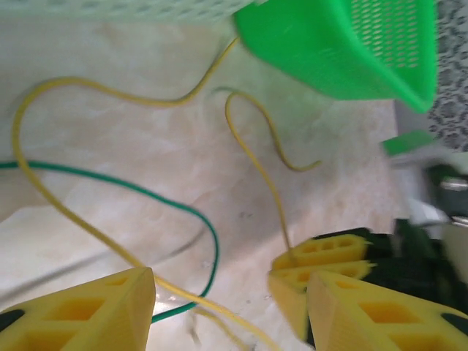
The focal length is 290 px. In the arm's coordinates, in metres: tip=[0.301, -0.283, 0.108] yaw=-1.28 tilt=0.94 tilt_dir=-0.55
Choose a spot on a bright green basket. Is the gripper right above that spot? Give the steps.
Bright green basket: pixel (355, 49)
Going straight down, the gripper lands at: (110, 252)
Error right in the image ≈ 0.103 m
Error up in the image ≈ 0.123 m
Image right, in the arm's axes = (cos(yaw), sin(yaw)) = (cos(-1.28), sin(-1.28)) = (0.287, -0.958)
Image up, in the arm's axes = (-sin(yaw), cos(yaw)) = (0.958, 0.287)
Move = error right × image right + error up × image up = 0.103 × (0.287, -0.958) + 0.123 × (0.958, 0.287) = (0.147, -0.063) m
Target = tip + move = (0.301, -0.283) + (0.147, -0.063) = (0.448, -0.346) m
Length of the move = √(0.147² + (-0.063)²) = 0.160 m
Lined up (within 0.02 m)? 0.160 ≥ 0.02, so no
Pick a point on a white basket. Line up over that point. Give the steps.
White basket: pixel (200, 11)
Going straight down, the gripper lands at: (110, 252)
Error right in the image ≈ 0.037 m
Error up in the image ≈ 0.150 m
Image right, in the arm's axes = (cos(yaw), sin(yaw)) = (cos(-1.28), sin(-1.28)) = (0.287, -0.958)
Image up, in the arm's axes = (-sin(yaw), cos(yaw)) = (0.958, 0.287)
Move = error right × image right + error up × image up = 0.037 × (0.287, -0.958) + 0.150 × (0.958, 0.287) = (0.154, 0.008) m
Target = tip + move = (0.301, -0.283) + (0.154, 0.008) = (0.455, -0.275) m
Length of the move = √(0.154² + 0.008²) = 0.154 m
Already lined up (within 0.02 m)? 0.154 ≥ 0.02, so no
